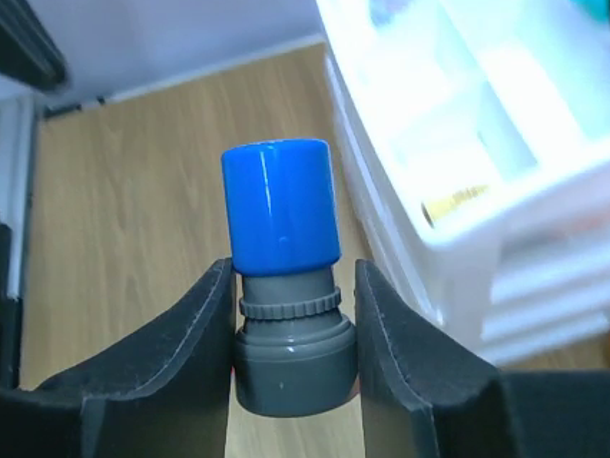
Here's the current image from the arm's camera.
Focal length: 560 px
Looking at this photo, what's the depth of the spot at column 159, row 339? -> 94 mm.
Along the viewing direction, how far away is the spot at column 73, row 351? -> 512 mm.
What's the z-distance of the spot at column 483, row 102 from the camera? -> 271 mm.
I'm wondering how far the spot at column 483, row 102 is from the spot at column 159, row 339. -> 225 mm.
Now find how far the spot at column 149, row 246 is from the spot at column 37, row 182. -> 178 mm.
Checking: how far is the spot at column 338, row 351 from my camera right now? -> 132 mm.
